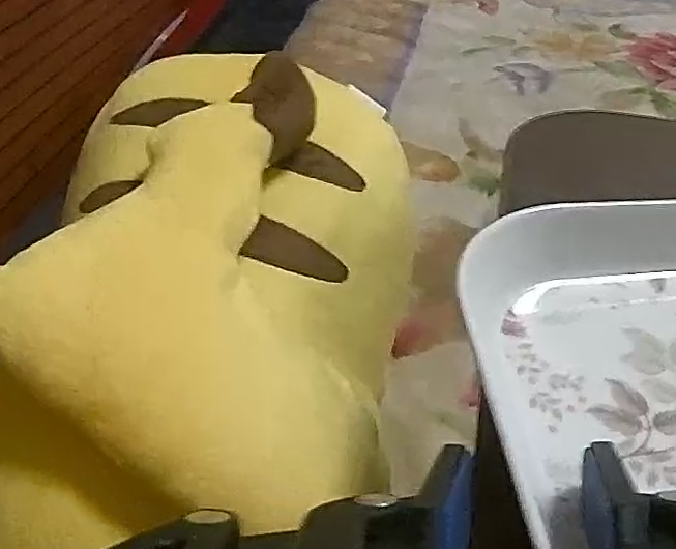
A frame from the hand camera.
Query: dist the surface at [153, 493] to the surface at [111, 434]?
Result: Looks like 1.1 inches.
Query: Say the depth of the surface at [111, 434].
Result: Looks like 11.2 inches.
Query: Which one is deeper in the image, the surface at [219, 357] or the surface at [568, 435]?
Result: the surface at [219, 357]
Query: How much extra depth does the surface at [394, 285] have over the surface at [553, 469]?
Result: The surface at [394, 285] sits 13.2 inches further back.
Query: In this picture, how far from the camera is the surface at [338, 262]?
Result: The surface at [338, 262] sits about 17.4 inches away.
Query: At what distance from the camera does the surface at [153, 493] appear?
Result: I'd say 11.3 inches.
